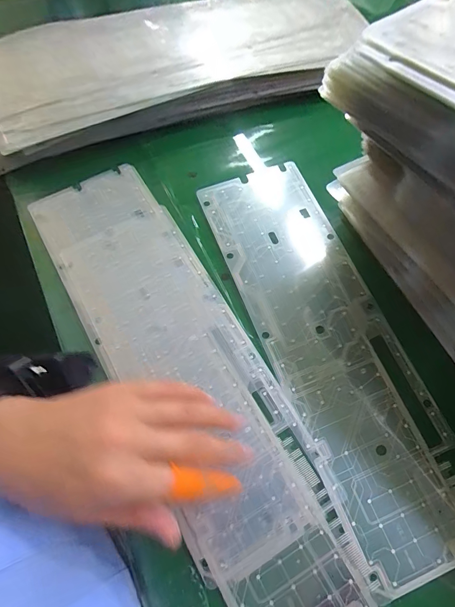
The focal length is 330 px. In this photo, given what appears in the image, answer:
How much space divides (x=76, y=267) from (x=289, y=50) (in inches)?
14.44

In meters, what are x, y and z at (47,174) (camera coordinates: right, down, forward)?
(-0.205, -0.143, 0.454)

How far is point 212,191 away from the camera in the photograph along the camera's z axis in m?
0.405

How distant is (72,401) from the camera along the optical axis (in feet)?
0.701

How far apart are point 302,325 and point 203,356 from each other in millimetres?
97

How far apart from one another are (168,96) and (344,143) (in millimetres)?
216

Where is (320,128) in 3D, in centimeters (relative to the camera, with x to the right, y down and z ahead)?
(12.2, -21.1, 44.1)

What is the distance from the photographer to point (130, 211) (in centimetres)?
40.0

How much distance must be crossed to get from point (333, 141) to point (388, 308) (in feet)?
0.748

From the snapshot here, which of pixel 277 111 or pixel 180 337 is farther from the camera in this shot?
pixel 277 111

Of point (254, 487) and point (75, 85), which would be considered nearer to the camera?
point (254, 487)

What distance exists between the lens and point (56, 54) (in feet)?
1.618

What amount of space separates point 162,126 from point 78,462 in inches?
16.13

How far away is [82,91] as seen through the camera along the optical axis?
438 mm

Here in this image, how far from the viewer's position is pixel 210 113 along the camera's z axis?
459 millimetres

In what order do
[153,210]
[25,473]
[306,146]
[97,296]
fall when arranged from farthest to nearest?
[306,146] > [153,210] > [97,296] > [25,473]

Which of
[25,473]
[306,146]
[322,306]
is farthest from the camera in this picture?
[306,146]

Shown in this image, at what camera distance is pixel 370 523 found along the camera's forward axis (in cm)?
21.7

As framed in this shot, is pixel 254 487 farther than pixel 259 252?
No

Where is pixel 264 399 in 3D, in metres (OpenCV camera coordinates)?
(0.034, 0.086, 0.277)

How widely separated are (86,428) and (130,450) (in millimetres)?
28

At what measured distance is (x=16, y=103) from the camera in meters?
0.431

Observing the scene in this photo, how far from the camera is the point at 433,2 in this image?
204 millimetres
